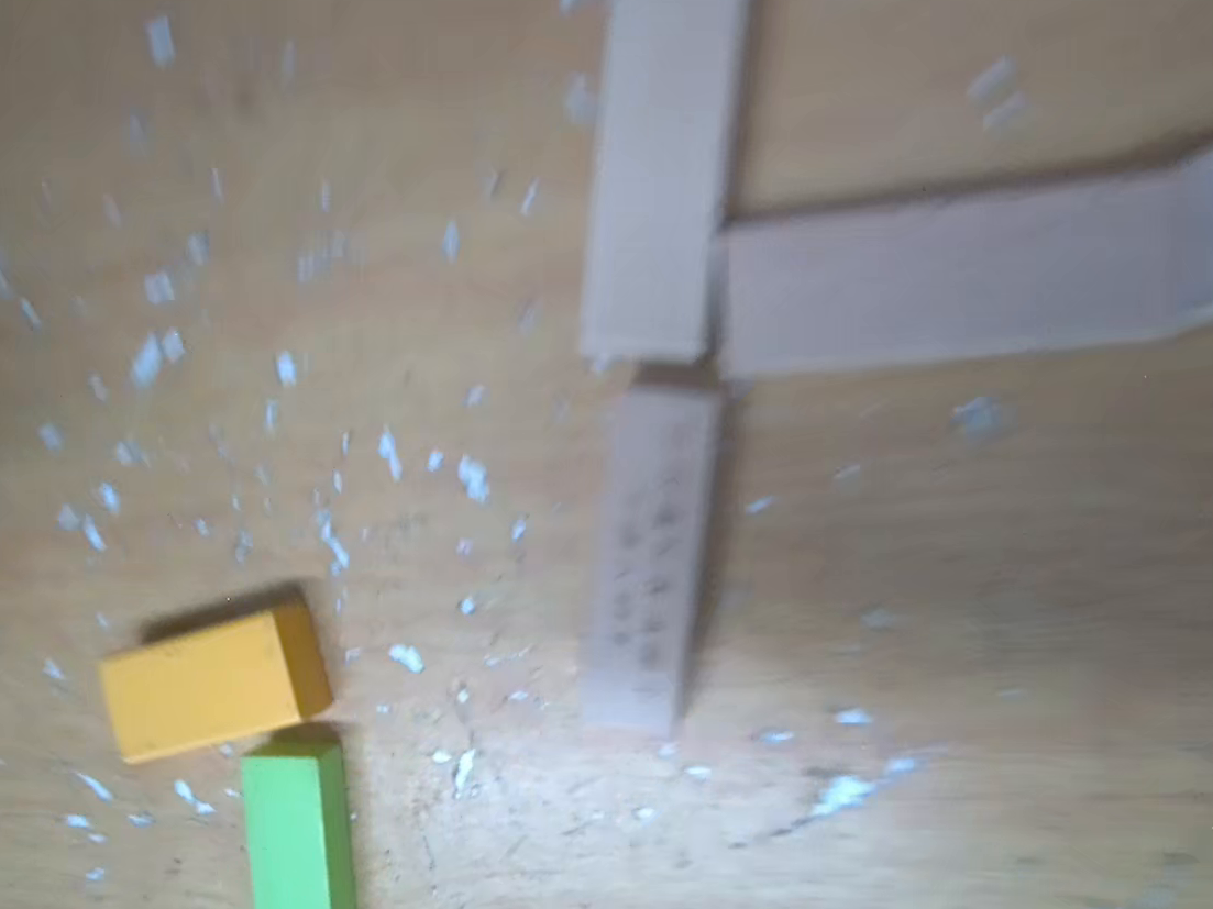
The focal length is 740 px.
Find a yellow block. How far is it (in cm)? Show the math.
Position in the image: (216, 685)
Edges: (111, 720), (319, 652)
Span in pixels = sqrt((319 - 111)^2 + (720 - 652)^2) = 219 px
Real span ≈ 6.3 cm
Distance = focal length * real span / span in pixels = 740 * 6.3 / 219 = 21.3 cm
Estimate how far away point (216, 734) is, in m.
0.20
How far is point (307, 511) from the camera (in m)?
0.20
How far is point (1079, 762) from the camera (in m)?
0.16
